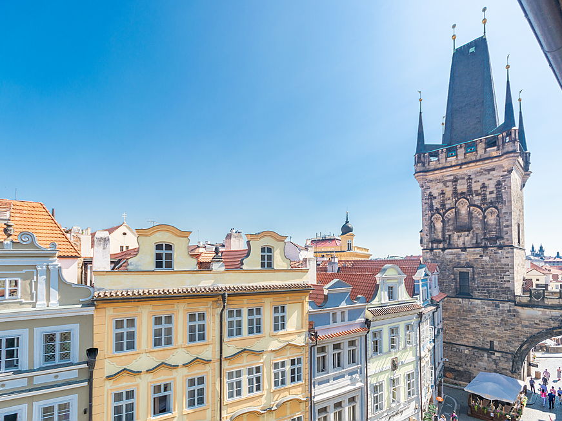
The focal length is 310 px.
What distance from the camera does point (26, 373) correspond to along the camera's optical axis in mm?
9730

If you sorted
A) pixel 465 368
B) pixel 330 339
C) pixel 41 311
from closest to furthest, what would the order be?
1. pixel 41 311
2. pixel 330 339
3. pixel 465 368

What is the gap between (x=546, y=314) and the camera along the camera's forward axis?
24.8 meters

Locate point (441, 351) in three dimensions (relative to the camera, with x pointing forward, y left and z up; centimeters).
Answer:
(2758, -1439, -1257)

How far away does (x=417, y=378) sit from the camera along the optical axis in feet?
62.2

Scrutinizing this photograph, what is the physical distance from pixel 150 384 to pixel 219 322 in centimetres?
308

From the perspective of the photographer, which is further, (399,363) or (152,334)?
(399,363)

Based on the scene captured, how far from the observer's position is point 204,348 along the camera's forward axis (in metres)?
12.3

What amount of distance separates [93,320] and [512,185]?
106 feet

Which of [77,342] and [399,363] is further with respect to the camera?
[399,363]

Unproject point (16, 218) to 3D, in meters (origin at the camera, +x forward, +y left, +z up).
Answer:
(11.83, 9.71, -0.31)

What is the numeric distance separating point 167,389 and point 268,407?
4.42m

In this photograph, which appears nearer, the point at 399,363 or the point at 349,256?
the point at 399,363

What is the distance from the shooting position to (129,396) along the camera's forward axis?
11101 millimetres

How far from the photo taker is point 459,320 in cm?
2887

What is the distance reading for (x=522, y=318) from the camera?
2575cm

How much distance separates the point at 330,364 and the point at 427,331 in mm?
9835

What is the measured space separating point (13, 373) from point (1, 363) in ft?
1.47

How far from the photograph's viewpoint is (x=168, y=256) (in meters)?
12.2

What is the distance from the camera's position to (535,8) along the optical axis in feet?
5.57

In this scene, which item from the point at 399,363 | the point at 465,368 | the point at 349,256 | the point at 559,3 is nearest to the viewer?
the point at 559,3

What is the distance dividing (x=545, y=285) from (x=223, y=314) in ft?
100

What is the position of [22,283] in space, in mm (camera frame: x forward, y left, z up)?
(10013, 8020, -2288)
